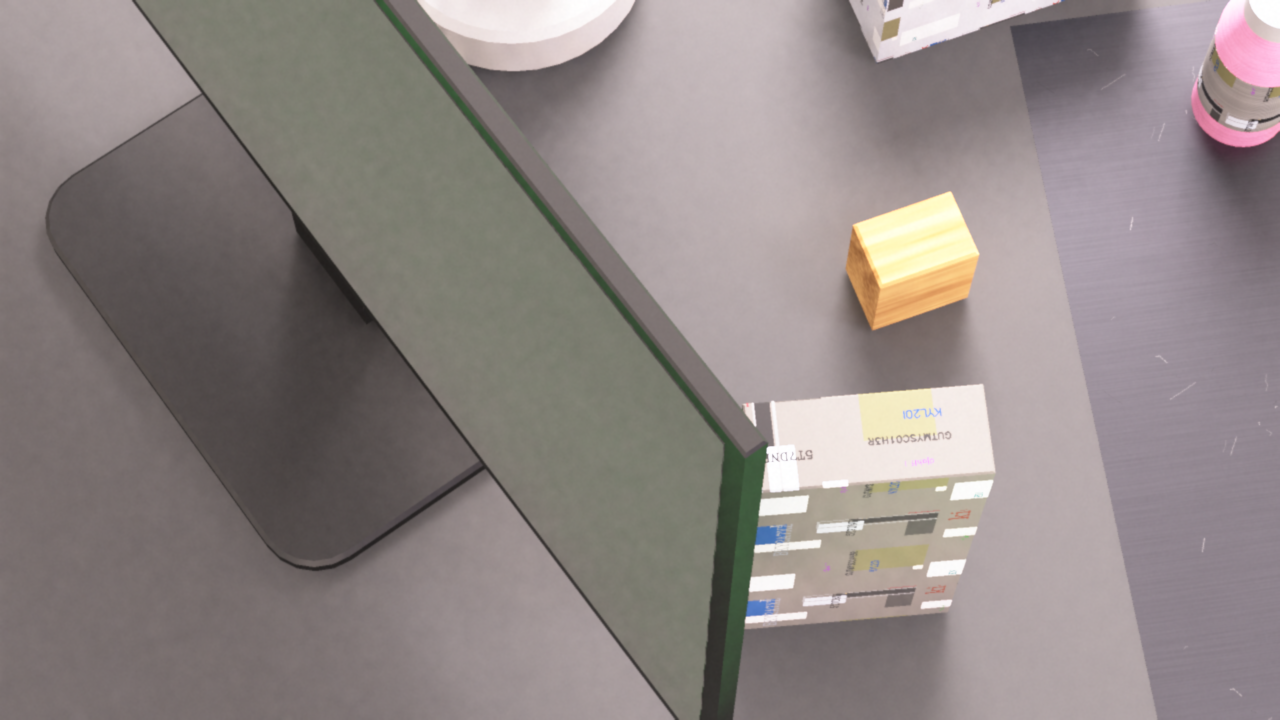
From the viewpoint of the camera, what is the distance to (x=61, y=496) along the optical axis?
4.241ft

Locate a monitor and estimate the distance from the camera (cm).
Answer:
(447, 298), 106.1 cm

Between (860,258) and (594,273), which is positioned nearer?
(594,273)

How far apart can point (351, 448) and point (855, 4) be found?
0.309 metres

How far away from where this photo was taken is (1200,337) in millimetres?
1321

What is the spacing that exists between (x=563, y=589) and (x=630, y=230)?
6.66 inches

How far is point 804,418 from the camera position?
111.6 centimetres

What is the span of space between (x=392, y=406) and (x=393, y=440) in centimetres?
1.6

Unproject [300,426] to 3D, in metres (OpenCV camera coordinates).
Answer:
(-0.146, 0.029, 1.294)

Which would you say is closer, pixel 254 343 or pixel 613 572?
pixel 613 572

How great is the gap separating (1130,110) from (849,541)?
30.0cm

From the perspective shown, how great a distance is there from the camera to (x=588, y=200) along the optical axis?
1.345 meters

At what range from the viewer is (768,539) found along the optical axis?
3.802ft

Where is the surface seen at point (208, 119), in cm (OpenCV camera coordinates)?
(-19.3, -10.8, 134.8)

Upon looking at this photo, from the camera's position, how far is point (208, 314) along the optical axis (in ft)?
4.308

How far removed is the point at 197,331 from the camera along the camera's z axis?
1310 mm

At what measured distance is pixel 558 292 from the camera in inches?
35.64

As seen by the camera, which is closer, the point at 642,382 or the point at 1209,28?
the point at 642,382
